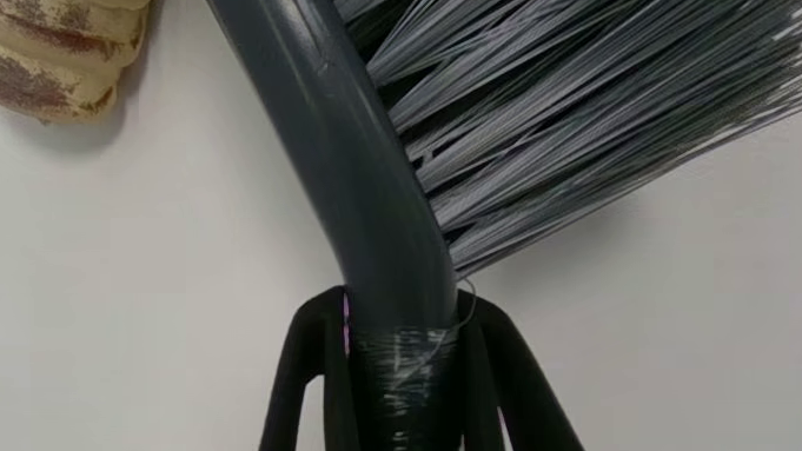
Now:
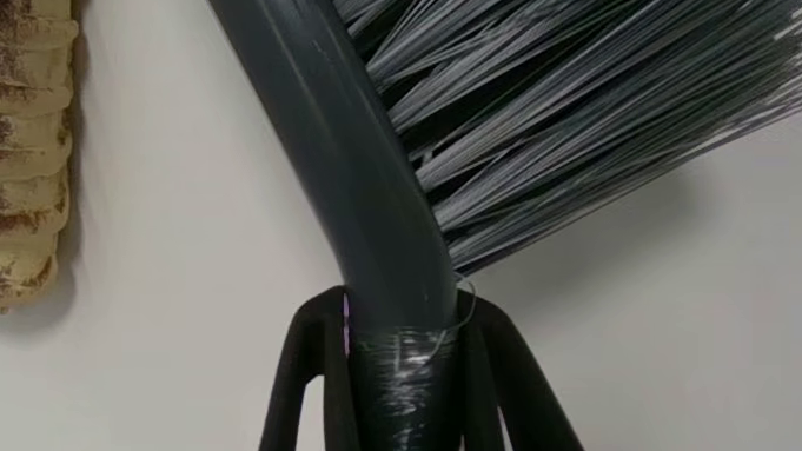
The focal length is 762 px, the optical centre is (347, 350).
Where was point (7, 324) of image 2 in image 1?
[47, 136]
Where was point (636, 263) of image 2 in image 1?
[643, 256]
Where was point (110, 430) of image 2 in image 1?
[119, 265]
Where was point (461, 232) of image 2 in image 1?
on the gripper
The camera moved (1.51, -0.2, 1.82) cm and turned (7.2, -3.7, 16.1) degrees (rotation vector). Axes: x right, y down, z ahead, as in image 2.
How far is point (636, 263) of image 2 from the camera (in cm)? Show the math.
Same point in image 1: (643, 256)
Lens distortion: small
Corrected for the turn = (643, 256) rotated by (-7.2, 3.7, -16.1) degrees = (671, 264)
Disparity in x = 671 - 636 = 35 px
Pixels from centre = 671 - 347 = 324 px
Depth = (focal length · move right - pixels from centre · move ahead) / disparity = (762 · 1.51 - 324 · 1.82) / 35 = (1150.62 - 589.68) / 35 = 560.94 / 35 = 16.0 cm
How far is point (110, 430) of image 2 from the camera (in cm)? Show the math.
Same point in image 1: (119, 265)
Lens distortion: small
Corrected for the turn = (119, 265) rotated by (-7.2, 3.7, -16.1) degrees = (170, 419)
Disparity in x = 170 - 110 = 60 px
Pixels from centre = 170 - 347 = -177 px
Depth = (focal length · move right - pixels from centre · move ahead) / disparity = (762 · 1.51 - (-177) · 1.82) / 60 = (1150.62 - (-322.14)) / 60 = 1472.76 / 60 = 24.5 cm
